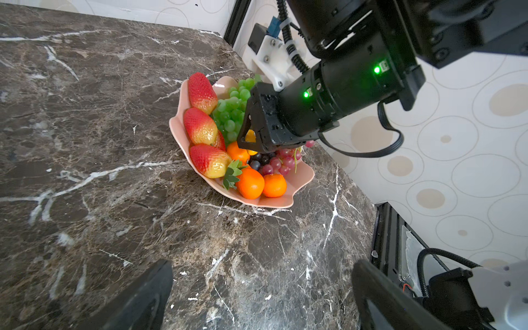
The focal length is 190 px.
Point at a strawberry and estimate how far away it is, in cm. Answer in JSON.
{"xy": [202, 95], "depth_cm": 27.4}
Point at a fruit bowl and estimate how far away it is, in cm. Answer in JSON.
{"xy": [299, 179], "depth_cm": 32.3}
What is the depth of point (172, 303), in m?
0.195
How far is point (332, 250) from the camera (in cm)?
34.9
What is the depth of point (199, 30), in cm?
54.2
